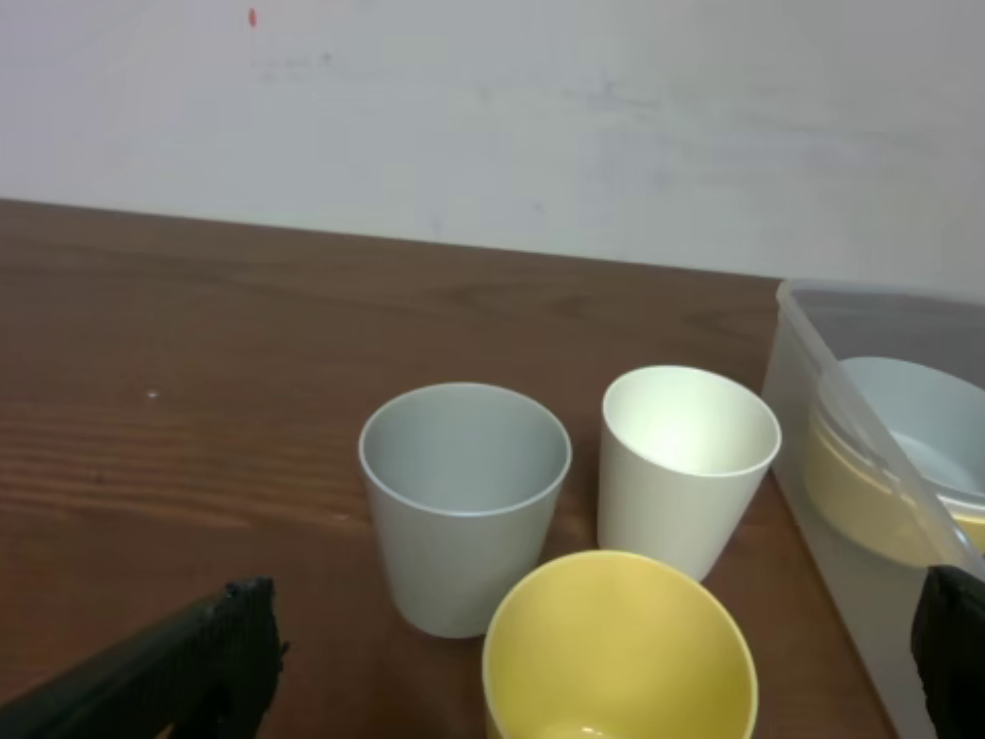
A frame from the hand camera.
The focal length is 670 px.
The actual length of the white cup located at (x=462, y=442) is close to 99 millimeters.
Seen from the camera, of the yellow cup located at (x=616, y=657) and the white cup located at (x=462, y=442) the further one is the white cup.
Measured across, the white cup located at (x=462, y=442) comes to 69 millimeters.
